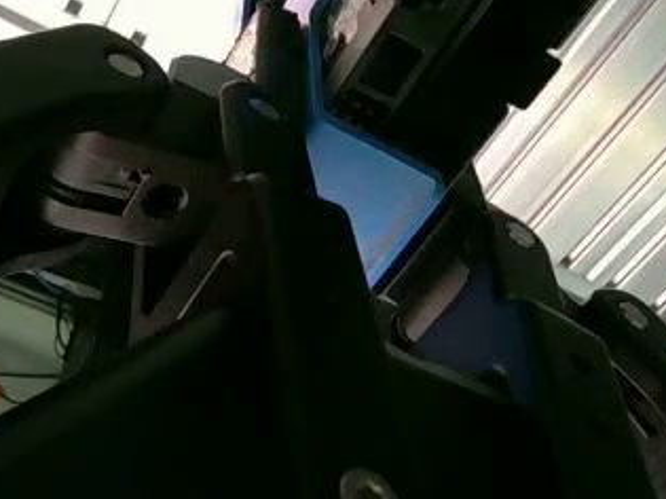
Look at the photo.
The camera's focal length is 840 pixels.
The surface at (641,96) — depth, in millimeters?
502 millimeters from the camera.
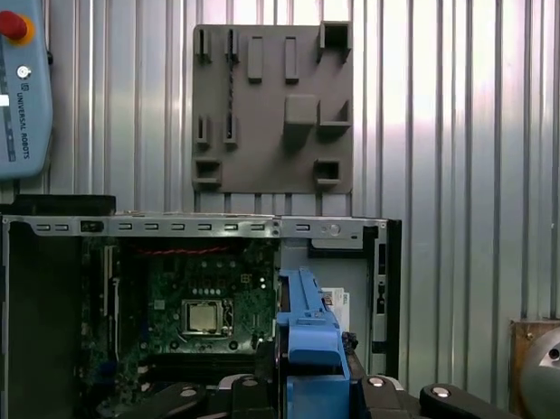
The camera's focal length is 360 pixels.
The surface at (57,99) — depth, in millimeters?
467 millimeters from the camera.
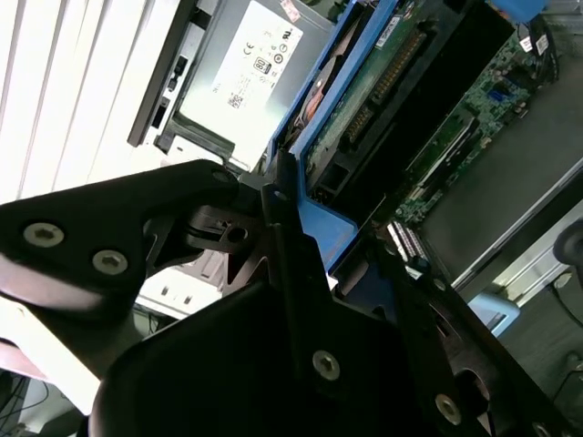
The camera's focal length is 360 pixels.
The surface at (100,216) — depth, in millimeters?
76 millimeters from the camera.
